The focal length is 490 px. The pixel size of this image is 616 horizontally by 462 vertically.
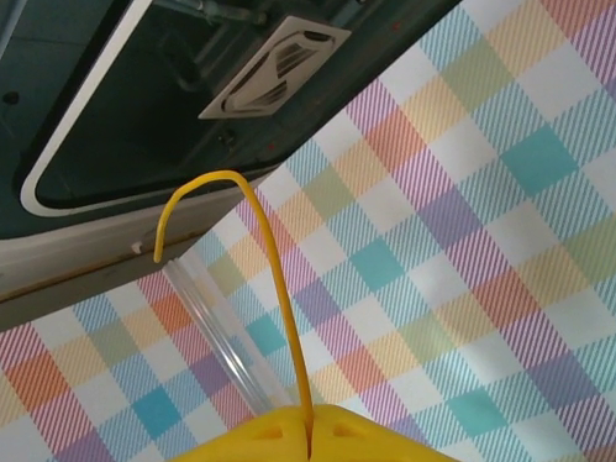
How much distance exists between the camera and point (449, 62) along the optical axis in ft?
2.728

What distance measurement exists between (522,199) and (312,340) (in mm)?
536

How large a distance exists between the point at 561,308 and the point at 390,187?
0.364 meters

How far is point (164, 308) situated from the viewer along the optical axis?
3.860 feet

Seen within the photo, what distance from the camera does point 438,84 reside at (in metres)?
0.848

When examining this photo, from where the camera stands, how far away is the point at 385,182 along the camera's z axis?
931 millimetres

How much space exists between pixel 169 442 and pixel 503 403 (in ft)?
2.266

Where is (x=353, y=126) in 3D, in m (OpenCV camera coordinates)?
(0.088, -0.200, 0.942)

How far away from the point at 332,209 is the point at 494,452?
57.8 centimetres

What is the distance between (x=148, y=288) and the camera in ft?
3.870

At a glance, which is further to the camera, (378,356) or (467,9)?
(378,356)

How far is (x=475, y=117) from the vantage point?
0.829 metres

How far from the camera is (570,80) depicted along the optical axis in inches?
29.59

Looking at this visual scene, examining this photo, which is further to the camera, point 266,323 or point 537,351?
point 266,323

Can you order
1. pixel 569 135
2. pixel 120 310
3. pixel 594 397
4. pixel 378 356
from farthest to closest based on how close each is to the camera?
pixel 120 310, pixel 378 356, pixel 594 397, pixel 569 135

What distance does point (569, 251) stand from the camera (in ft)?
2.630

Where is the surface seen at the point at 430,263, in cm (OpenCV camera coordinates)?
(23.2, 6.2, 92.2)
